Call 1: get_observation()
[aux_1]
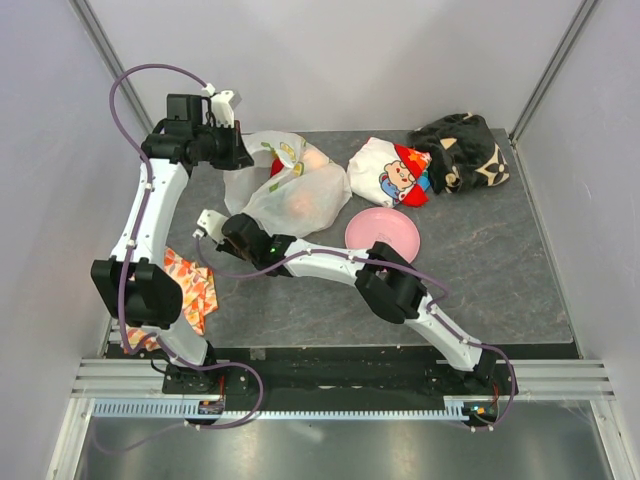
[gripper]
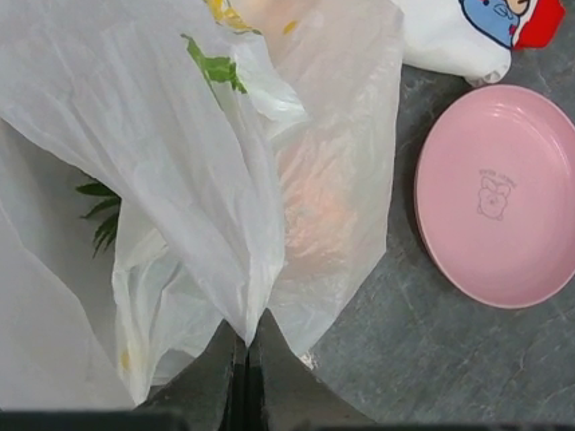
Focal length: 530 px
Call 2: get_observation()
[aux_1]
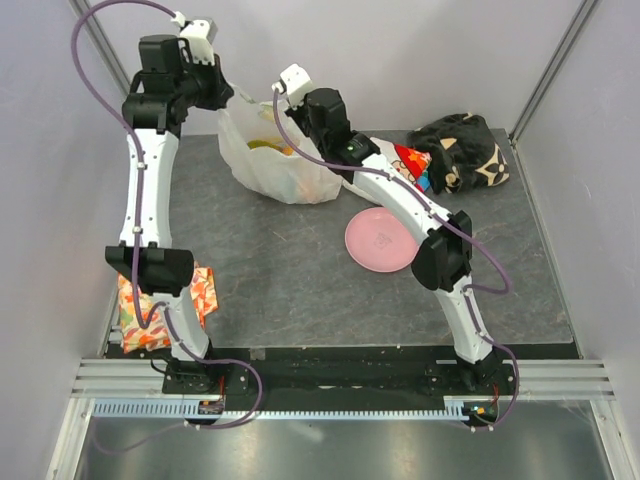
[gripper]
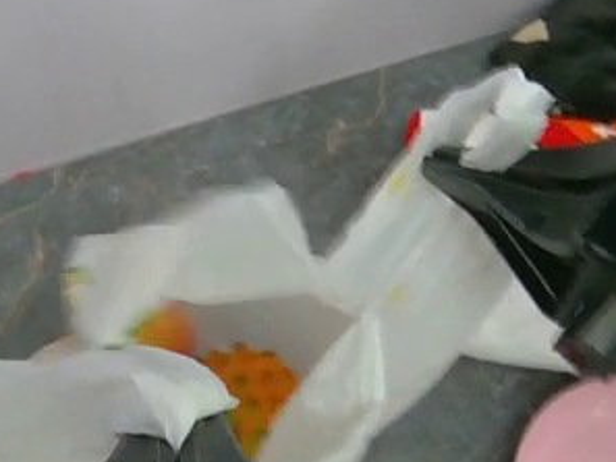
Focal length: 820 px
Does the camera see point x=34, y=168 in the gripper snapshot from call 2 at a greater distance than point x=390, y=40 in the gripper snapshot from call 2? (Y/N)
N
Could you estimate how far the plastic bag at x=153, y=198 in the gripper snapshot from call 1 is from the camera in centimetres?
approx. 13.6 cm
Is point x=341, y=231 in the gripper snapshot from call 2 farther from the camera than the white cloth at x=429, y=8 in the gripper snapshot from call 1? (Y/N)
Y
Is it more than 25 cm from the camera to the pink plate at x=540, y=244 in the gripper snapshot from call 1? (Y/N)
Y
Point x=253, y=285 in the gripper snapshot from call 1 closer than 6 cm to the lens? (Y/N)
N
